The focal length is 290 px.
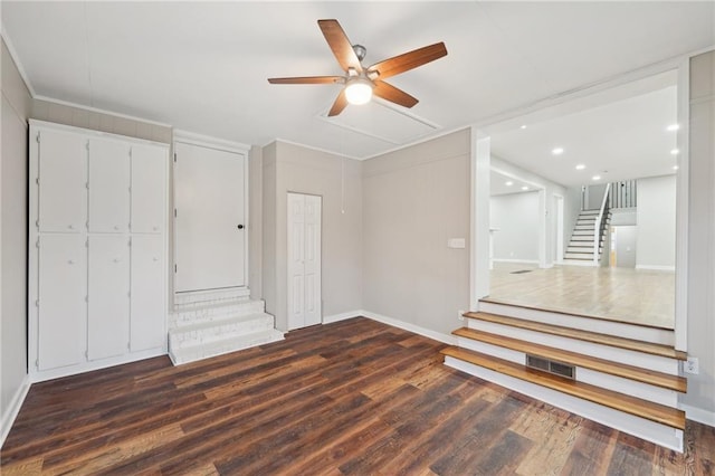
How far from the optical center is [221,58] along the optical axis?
2391 mm

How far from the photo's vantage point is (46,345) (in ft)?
9.32

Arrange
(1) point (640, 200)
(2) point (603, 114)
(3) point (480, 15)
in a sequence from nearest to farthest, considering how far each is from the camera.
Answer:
(3) point (480, 15) < (2) point (603, 114) < (1) point (640, 200)

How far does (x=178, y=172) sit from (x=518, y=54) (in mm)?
4327

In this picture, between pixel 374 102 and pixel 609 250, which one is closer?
pixel 374 102

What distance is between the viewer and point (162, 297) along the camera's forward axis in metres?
3.48

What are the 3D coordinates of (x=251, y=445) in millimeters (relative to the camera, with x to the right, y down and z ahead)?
(-747, 1466, 2027)

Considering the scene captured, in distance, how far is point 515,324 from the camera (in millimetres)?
3252

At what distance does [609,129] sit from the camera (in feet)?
13.9

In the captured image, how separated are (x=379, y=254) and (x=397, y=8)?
12.3 ft

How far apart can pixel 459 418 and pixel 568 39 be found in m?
3.07

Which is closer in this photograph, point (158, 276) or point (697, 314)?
point (697, 314)

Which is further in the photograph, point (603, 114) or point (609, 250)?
point (609, 250)

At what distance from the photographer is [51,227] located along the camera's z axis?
9.35ft

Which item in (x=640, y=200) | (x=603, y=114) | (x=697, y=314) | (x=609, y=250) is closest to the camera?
(x=697, y=314)

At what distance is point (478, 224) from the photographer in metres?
3.69

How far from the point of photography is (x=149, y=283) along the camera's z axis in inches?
134

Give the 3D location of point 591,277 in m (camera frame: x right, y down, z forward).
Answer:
(5.40, 0.91, 6.61)

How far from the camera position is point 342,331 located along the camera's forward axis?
447cm

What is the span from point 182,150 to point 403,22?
3.62 meters

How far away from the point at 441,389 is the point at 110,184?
4131 mm

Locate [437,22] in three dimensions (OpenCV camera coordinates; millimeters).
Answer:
(555, -1494, 1991)

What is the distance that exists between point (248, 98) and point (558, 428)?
4152mm
